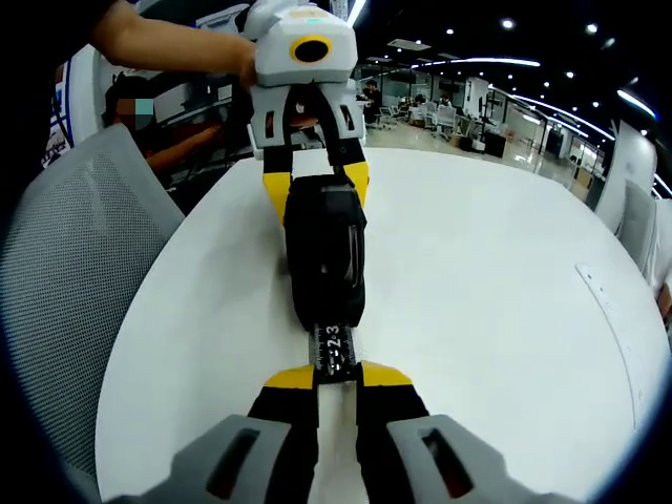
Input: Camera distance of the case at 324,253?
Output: 12.0 cm.
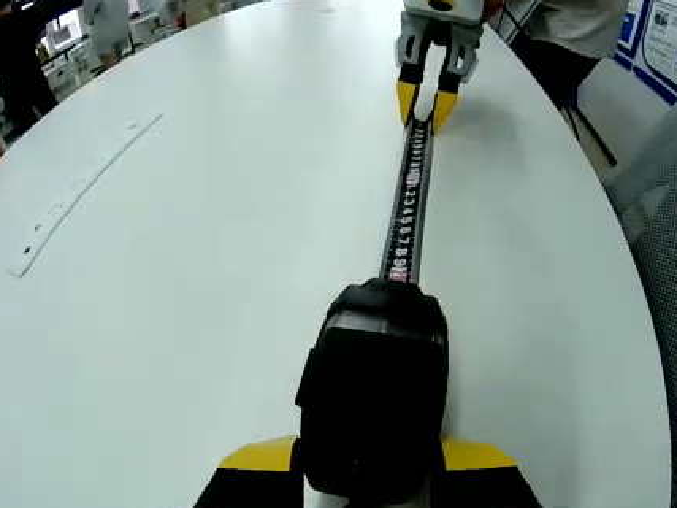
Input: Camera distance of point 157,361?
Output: 18.1 cm.
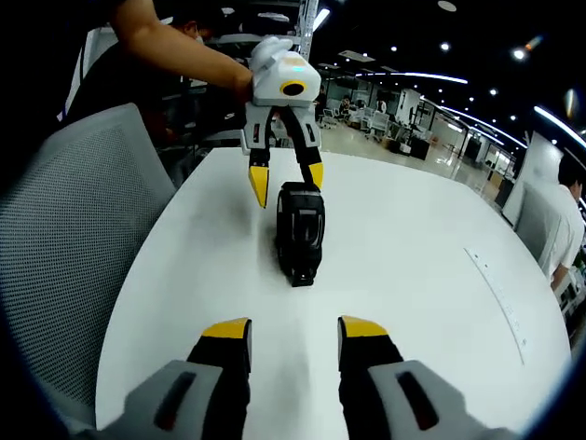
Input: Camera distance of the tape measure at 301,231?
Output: 19.2 cm.
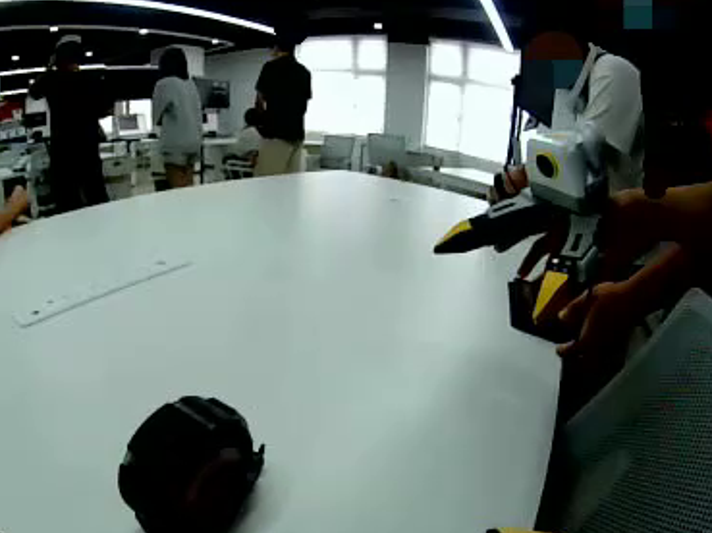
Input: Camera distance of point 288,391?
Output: 35.3 cm.
